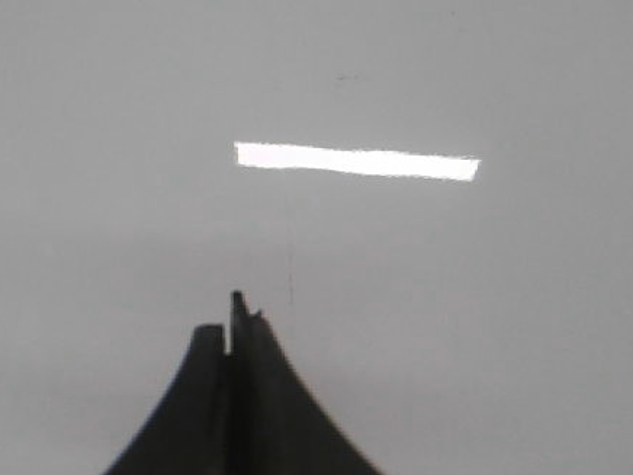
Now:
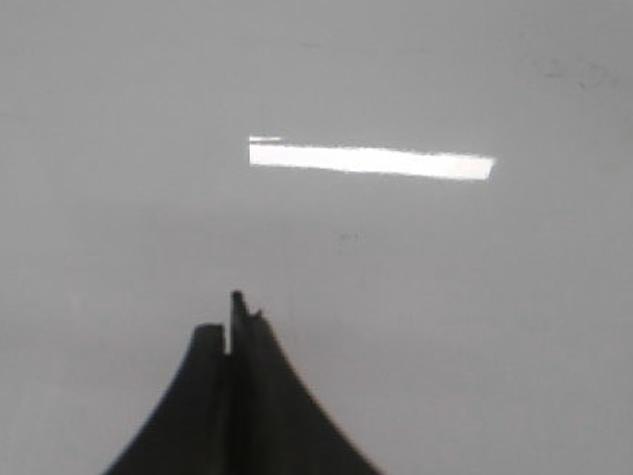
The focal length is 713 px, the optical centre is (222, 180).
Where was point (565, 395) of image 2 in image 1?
[595, 251]
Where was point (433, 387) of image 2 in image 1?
[443, 244]
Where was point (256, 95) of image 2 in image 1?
out of view
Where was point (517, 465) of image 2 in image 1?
[540, 333]
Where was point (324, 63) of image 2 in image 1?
out of view
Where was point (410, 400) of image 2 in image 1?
[417, 260]
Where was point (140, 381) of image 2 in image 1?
[106, 245]
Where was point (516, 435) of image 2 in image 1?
[539, 297]
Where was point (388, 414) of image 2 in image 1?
[392, 277]
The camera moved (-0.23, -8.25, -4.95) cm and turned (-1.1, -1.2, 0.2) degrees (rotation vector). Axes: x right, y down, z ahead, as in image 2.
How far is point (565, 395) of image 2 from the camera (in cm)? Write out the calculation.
Same point in image 1: (595, 251)
Lens distortion: small
Corrected for the turn = (595, 251) rotated by (1.1, 1.2, -0.2) degrees = (614, 237)
Parallax in y = 237 - 395 = -158 px
Pixels from centre = 237 - 180 = 57 px
Depth = (focal length * move down - pixels from centre * move ahead) / parallax = (713 * (-8.25) - 57 * (-4.95)) / (-158) = (-5882.25 - (-282.15)) / (-158) = -5600.1 / (-158) = 35.4 cm
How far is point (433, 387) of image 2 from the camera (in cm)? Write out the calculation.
Same point in image 1: (443, 244)
Lens distortion: small
Corrected for the turn = (443, 244) rotated by (1.1, 1.2, -0.2) degrees = (459, 230)
Parallax in y = 230 - 387 = -157 px
Pixels from centre = 230 - 180 = 50 px
Depth = (focal length * move down - pixels from centre * move ahead) / parallax = (713 * (-8.25) - 50 * (-4.95)) / (-157) = (-5882.25 - (-247.5)) / (-157) = -5634.75 / (-157) = 35.9 cm
